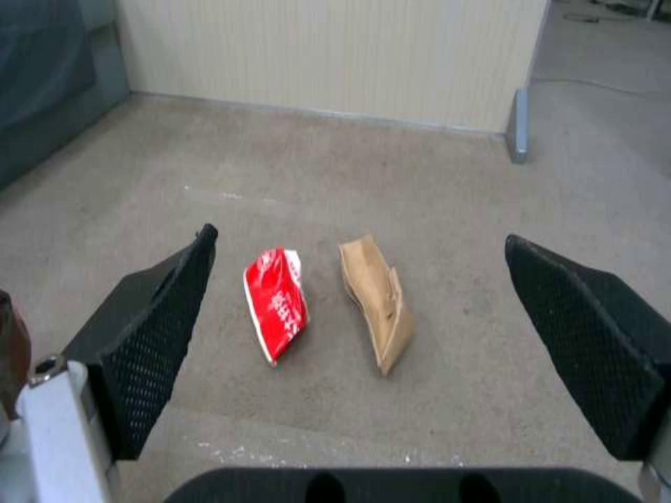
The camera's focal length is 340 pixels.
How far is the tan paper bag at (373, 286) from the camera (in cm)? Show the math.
Physical size ≈ 18.6 cm
Edges: (355, 240), (401, 354)
Apparent size = sqrt((401 - 355)^2 + (354 - 240)^2) = 123 px
Depth = focal length * physical size / apparent size = 340 * 18.6 / 123 = 51.4 cm
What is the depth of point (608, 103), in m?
1.283
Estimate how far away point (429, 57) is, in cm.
97.8
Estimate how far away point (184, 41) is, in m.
1.040
